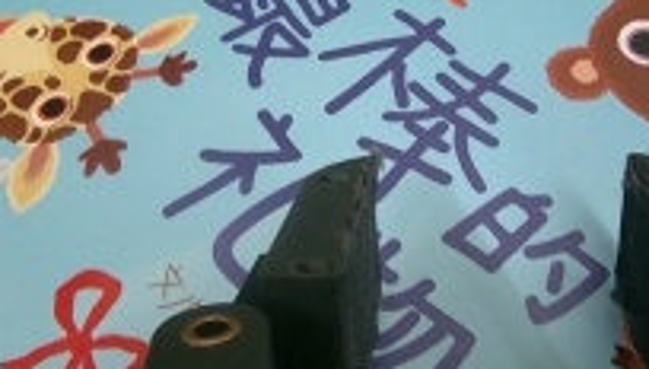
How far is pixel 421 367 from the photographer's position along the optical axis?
104mm

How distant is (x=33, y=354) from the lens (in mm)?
119

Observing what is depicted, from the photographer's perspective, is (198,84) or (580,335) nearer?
(580,335)

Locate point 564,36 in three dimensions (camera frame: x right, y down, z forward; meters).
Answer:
(0.048, -0.029, 0.131)

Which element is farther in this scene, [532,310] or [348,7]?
[348,7]

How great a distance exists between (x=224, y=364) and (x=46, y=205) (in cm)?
8.1

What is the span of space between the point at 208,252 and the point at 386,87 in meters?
0.045

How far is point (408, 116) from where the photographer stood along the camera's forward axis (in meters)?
0.128

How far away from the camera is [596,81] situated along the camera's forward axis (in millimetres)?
125

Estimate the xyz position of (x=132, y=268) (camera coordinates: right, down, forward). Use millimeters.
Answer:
(-31, 14, 123)

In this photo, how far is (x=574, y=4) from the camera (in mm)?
135

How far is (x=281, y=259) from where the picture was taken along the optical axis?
0.073 meters

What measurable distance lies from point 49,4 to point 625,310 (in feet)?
0.442

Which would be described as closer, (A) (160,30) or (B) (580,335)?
(B) (580,335)

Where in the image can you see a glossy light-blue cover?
(249, 77)

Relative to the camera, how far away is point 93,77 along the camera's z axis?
148 millimetres

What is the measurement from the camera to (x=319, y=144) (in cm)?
12.9

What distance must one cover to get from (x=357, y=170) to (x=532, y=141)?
0.042m
